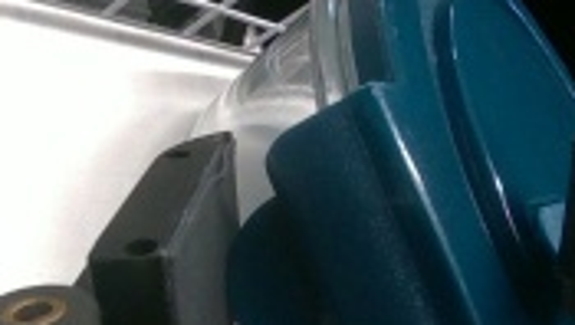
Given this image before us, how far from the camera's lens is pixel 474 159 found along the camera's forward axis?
0.123 meters

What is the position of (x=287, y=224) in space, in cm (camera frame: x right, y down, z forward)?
(0.0, 1.0, 11.4)

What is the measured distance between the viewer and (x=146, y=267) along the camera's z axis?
82 mm

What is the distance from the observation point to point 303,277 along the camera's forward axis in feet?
0.376

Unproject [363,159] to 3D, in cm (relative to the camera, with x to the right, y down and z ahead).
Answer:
(1.1, 0.0, 10.1)

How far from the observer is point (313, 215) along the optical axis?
10.4 centimetres

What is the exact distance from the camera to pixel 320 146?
0.103 m

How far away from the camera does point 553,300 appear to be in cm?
12.3

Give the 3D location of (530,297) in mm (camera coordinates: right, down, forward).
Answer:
(42, 23, 117)

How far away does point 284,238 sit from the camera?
11.5cm

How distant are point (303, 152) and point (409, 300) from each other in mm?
26

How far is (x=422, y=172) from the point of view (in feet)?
0.330

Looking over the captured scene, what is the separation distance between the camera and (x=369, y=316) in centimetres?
10.0
